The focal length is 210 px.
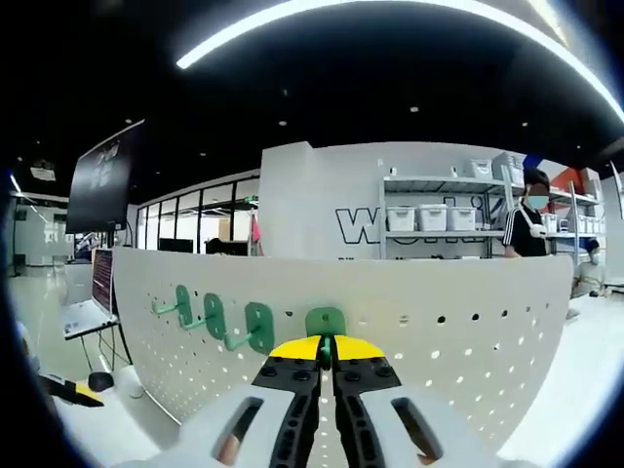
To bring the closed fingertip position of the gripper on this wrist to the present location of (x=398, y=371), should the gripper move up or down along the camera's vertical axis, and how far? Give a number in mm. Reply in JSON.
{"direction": "down", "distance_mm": 37}

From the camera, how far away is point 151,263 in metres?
0.198

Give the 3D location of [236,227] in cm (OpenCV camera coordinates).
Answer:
(-162.1, -22.5, 360.6)

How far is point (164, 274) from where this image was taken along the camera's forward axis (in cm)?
18.6

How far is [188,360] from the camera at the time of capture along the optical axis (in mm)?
177

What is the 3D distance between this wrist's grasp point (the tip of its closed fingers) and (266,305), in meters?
0.056

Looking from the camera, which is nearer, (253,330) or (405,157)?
(253,330)

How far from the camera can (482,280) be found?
10.3 centimetres

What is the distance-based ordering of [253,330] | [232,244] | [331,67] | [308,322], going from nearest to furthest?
1. [308,322]
2. [253,330]
3. [331,67]
4. [232,244]

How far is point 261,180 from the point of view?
2808 mm

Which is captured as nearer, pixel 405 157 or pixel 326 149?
pixel 405 157

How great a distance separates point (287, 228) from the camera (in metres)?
2.668

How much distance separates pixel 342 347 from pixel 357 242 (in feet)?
8.185

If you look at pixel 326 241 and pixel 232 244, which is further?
pixel 232 244

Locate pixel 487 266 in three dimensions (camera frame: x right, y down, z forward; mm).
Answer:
(107, 17, 102)

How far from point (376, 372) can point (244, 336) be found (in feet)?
0.396

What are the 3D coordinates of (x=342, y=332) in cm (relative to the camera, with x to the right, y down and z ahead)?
(1.2, 5.8, 11.8)

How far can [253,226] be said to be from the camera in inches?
101.63

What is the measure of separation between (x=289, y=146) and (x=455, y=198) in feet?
7.777

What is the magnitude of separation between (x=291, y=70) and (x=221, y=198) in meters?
2.856

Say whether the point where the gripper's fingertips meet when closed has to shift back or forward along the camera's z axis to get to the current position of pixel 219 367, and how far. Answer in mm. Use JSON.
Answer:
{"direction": "forward", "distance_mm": 33}

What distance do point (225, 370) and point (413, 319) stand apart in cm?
18.0

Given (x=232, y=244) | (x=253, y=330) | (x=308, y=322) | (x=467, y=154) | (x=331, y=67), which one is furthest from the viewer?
(x=232, y=244)

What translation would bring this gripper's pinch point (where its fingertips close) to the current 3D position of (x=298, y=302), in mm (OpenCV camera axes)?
(-28, -12, 9)

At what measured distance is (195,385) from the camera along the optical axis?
17.7 cm

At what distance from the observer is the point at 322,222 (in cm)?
265.6

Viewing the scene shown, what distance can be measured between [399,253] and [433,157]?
134.0 cm
